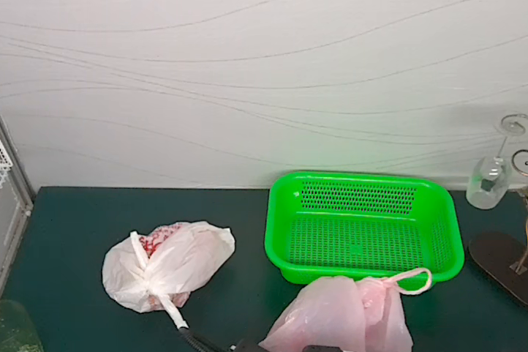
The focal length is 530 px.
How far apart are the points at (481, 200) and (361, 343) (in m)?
0.364
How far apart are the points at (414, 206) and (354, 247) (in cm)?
16.3
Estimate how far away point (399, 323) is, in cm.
90.8
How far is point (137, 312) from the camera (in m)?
0.973
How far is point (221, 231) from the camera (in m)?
1.081
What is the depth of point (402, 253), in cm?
112.9
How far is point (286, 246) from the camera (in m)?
1.135
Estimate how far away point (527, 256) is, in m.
1.054
